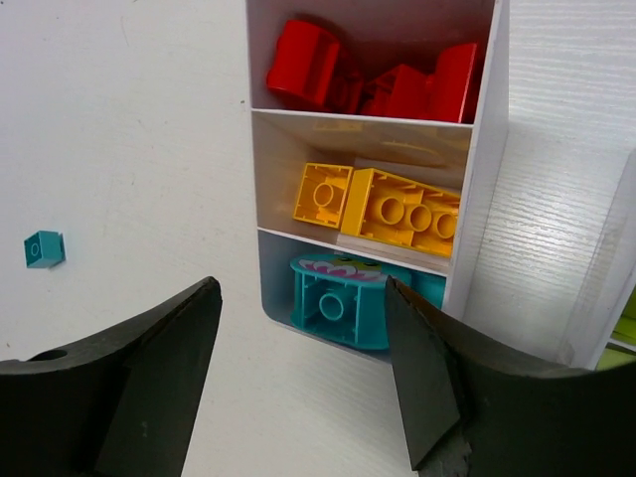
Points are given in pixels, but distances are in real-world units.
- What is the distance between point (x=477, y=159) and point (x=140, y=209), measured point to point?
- 0.321 m
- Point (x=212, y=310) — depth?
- 0.140 m
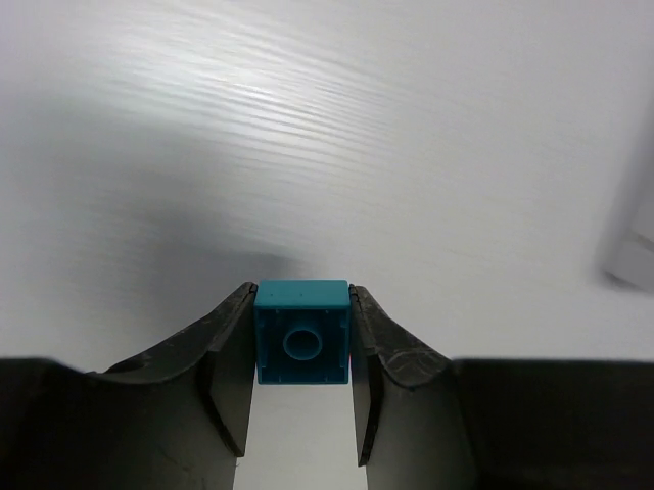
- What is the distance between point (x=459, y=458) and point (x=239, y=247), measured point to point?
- 0.159 m
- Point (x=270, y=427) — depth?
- 0.224 m
